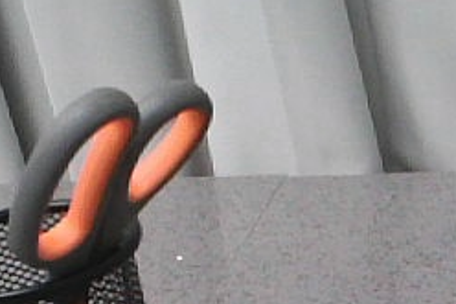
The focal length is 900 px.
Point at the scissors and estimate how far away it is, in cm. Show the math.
Position in the image: (118, 181)
Edges: (28, 265), (158, 89)
Size in pixels = sqrt((158 - 28)^2 + (265 - 89)^2) = 219 px
Actual size ≈ 7.2 cm
Depth = focal length * actual size / size in pixels = 900 * 7.2 / 219 = 29.6 cm
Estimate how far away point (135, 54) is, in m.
0.667
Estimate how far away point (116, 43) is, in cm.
66.3
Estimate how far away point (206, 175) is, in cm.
70.3
